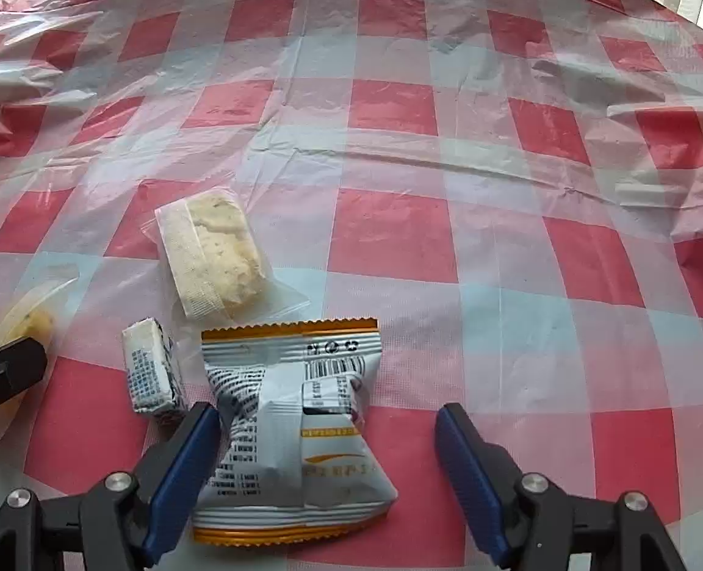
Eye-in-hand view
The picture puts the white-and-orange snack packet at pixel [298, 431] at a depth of 0.091 m.
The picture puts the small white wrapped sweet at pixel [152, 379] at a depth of 0.102 m.
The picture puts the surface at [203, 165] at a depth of 0.197 m.
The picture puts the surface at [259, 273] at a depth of 0.135 m.
